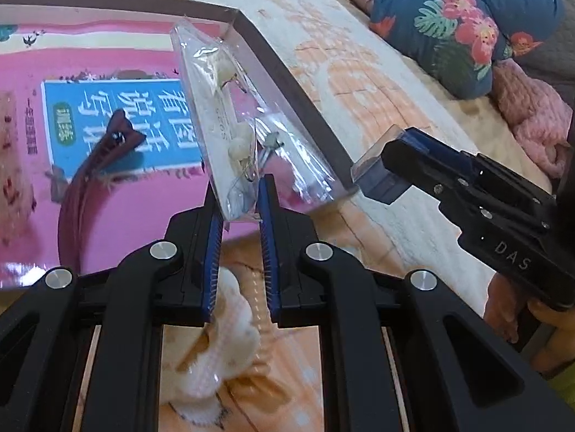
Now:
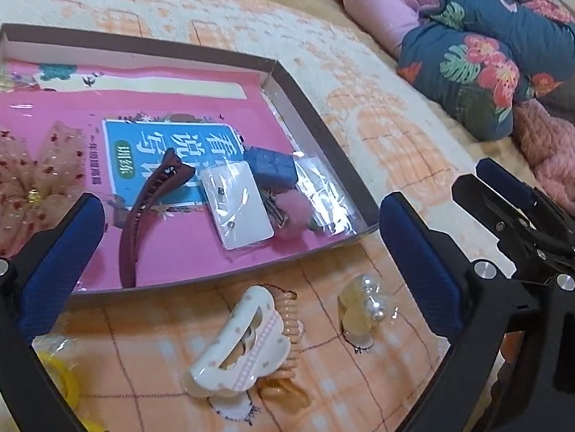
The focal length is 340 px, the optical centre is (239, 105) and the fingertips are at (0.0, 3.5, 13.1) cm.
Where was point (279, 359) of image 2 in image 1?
[248, 355]
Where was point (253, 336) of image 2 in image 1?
[216, 327]
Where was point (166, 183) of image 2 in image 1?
[114, 151]
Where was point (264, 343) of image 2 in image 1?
[229, 336]
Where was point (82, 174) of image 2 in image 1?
[10, 143]
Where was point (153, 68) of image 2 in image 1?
[100, 22]
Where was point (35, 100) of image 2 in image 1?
out of view
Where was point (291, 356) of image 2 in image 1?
[263, 348]
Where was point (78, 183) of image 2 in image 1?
[6, 154]
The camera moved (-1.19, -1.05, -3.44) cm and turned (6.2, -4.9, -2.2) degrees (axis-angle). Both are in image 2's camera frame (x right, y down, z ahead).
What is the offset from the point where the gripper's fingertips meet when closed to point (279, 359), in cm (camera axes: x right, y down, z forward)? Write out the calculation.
Match in image 1: (248, 355)
Lens distortion: too large to triangulate
Estimated depth ≈ 13.9 cm
Right of the camera ≈ 2.1 cm
Down from the camera ≈ 13.2 cm
Offset = (right, down, depth) - fingertips = (2.1, 13.2, 13.9) - (0.0, 3.5, 13.1) = (2.1, 9.7, 0.8) cm
Between the fingers? no
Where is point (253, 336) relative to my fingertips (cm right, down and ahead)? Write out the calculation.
Match in image 1: (216, 327)
Lens distortion: too large to triangulate
Estimated depth ≈ 15.7 cm
Right of the camera ≈ 0.7 cm
Down from the camera ≈ 12.8 cm
Offset = (right, down, depth) - fingertips = (0.7, 12.8, 15.7) - (0.0, 3.5, 13.1) = (0.7, 9.3, 2.6) cm
Between the fingers? no
